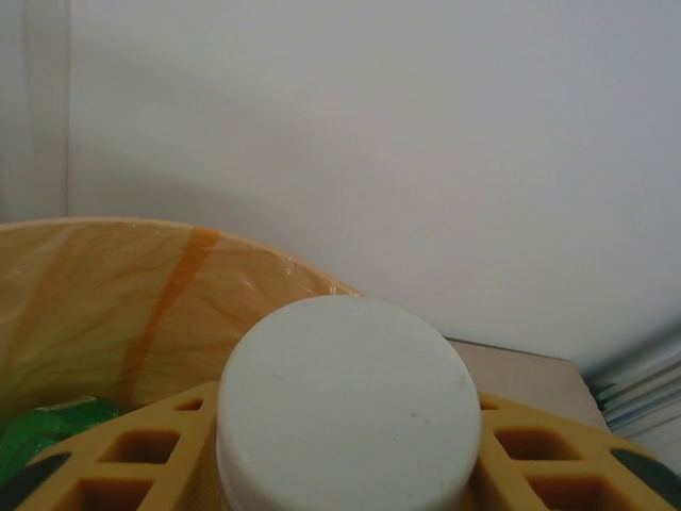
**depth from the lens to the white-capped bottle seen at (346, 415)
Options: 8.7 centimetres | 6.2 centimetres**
6.2 centimetres

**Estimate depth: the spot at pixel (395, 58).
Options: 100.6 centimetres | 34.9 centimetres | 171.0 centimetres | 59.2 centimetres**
34.9 centimetres

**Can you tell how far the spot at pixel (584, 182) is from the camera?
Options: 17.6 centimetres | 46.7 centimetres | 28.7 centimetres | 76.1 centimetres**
46.7 centimetres

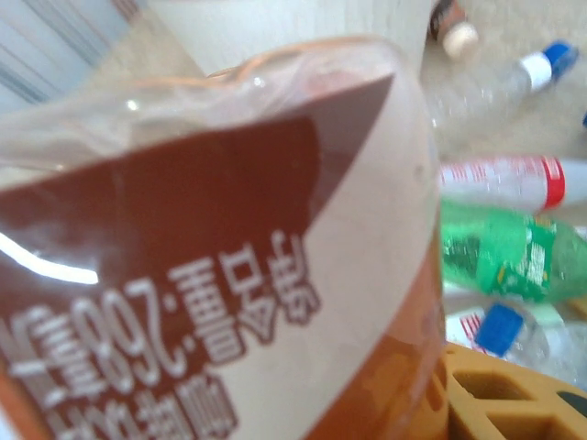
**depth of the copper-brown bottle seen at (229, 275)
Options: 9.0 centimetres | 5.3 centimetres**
5.3 centimetres

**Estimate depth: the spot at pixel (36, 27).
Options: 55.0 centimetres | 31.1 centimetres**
55.0 centimetres

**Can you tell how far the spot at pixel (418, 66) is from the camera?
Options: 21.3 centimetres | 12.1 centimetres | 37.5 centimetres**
37.5 centimetres

